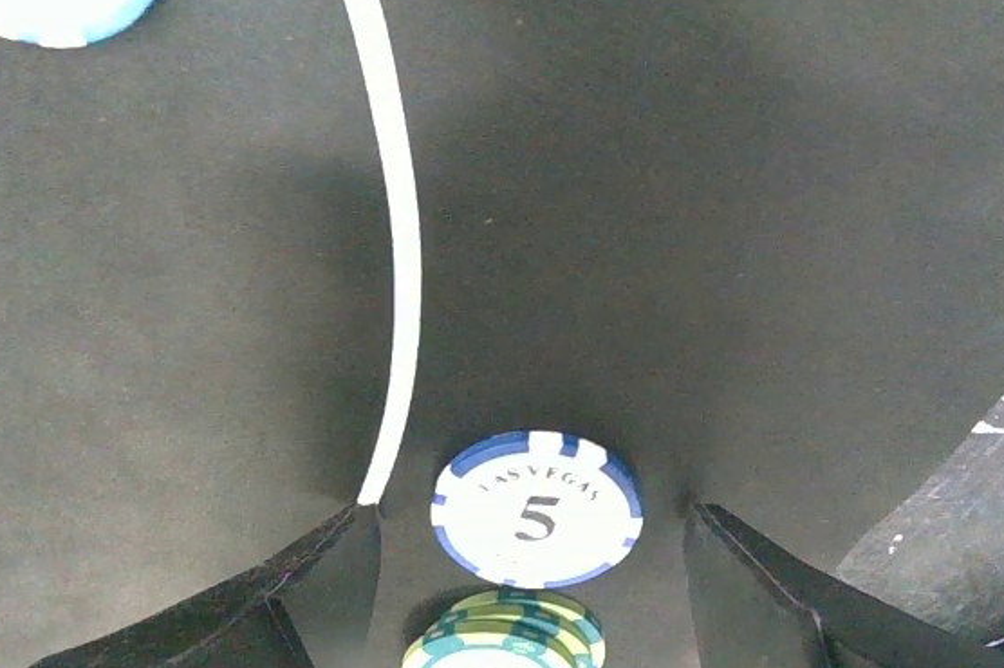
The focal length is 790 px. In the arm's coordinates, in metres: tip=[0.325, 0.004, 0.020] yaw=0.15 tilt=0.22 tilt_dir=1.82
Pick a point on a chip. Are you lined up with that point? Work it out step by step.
Chip: pixel (537, 497)
Spot straight below the gripper: (531, 516)
Gap right in the image ~ 0.001 m
Gap up in the image ~ 0.005 m
Image right, in the arm's axes = (cos(yaw), sin(yaw)) = (cos(0.15), sin(0.15)) = (0.989, 0.149)
Image up, in the arm's axes = (-sin(yaw), cos(yaw)) = (-0.149, 0.989)
Move = gap right * image right + gap up * image up = 0.001 * (0.989, 0.149) + 0.005 * (-0.149, 0.989) = (0.000, 0.005) m
New position = tip + move = (0.325, 0.004) + (0.000, 0.005) = (0.325, 0.009) m
Distance to move = sqrt(0.000**2 + 0.005**2) = 0.005 m
Lined up (within 0.02 m)? 0.005 < 0.02, so yes
